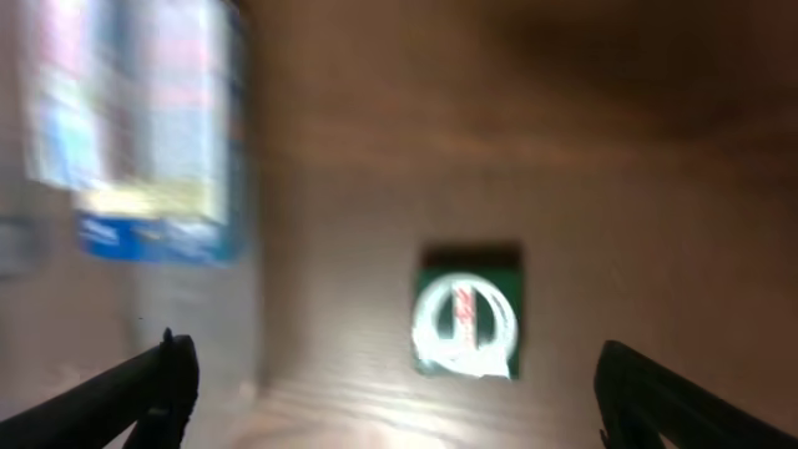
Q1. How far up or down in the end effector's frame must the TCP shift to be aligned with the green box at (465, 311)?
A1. 7.1 centimeters down.

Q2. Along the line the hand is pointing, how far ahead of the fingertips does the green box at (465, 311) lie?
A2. Approximately 11.9 centimeters.

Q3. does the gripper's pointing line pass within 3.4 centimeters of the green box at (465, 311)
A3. No

